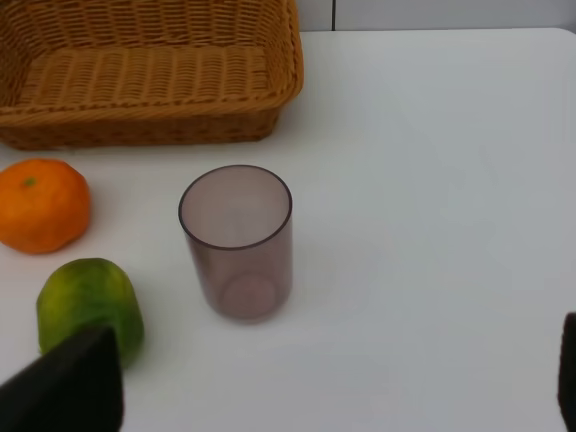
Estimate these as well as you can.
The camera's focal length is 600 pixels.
From the fingertips, the distance to the green citrus comes to 28.9 cm.
Measured left/right from the fingertips, the tan basket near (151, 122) sits 14.3 cm left.
Measured along the approach axis, the fingertips are short of the tan basket by 39.5 cm.
